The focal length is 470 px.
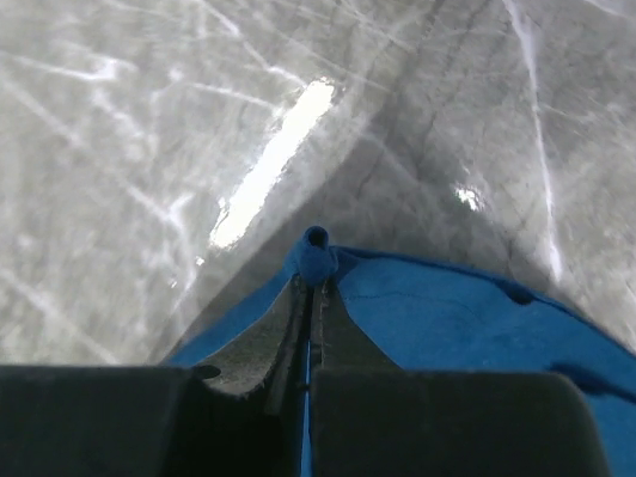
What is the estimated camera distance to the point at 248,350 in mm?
87

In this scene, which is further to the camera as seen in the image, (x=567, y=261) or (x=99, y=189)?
(x=99, y=189)

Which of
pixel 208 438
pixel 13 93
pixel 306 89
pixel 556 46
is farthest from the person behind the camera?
pixel 13 93

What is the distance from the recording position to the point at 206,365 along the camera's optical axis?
0.08 meters

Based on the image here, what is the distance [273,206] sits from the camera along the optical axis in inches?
8.53

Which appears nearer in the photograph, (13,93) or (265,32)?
(265,32)

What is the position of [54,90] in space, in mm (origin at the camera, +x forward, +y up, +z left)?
(207, 65, 116)

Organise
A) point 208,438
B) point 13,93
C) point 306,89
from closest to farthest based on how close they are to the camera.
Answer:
point 208,438 → point 306,89 → point 13,93

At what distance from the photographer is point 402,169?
0.19m

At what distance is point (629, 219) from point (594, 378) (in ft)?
0.28

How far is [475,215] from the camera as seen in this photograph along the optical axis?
0.20 m

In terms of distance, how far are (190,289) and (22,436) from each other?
0.23m

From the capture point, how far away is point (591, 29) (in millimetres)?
153

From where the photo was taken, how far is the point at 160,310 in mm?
269

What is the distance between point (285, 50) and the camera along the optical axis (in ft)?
0.58

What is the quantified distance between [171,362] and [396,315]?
147 millimetres

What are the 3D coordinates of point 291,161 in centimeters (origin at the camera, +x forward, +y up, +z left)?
(20.3, 3.3, 1.1)

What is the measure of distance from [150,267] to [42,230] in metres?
0.06

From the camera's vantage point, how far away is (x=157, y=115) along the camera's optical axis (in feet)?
0.67

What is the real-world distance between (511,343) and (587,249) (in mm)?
60

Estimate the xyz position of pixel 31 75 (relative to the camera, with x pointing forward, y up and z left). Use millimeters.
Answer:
(206, 71, 125)

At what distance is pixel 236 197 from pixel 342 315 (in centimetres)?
12.4

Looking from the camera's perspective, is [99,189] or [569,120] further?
[99,189]
